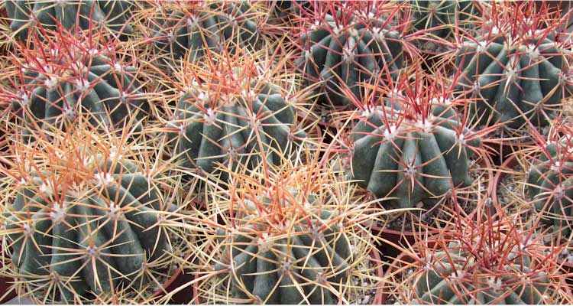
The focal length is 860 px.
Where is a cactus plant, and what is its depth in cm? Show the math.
Location: (233, 114)
Opposite edges: (173, 111), (299, 120)
Size in pixels = sqrt((299 - 173)^2 + (120 - 111)^2) = 126 px
Physical size: about 8.2 cm
Depth = focal length * physical size / size in pixels = 860 * 8.2 / 126 = 56.0 cm
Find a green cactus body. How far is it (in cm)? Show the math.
Location: (87, 232)
Opposite edges: (12, 247), (163, 215)
Size in pixels = sqrt((163 - 12)^2 + (247 - 215)^2) = 154 px
Physical size: about 9.1 cm
Depth = focal length * physical size / size in pixels = 860 * 9.1 / 154 = 50.8 cm
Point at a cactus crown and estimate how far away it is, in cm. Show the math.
Location: (288, 236)
Opposite edges: (210, 257), (377, 217)
Size in pixels = sqrt((377 - 210)^2 + (257 - 217)^2) = 172 px
Physical size: about 9.5 cm
Depth = focal length * physical size / size in pixels = 860 * 9.5 / 172 = 47.5 cm
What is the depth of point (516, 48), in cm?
58.9
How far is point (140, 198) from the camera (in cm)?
52.3
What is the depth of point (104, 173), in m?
0.50
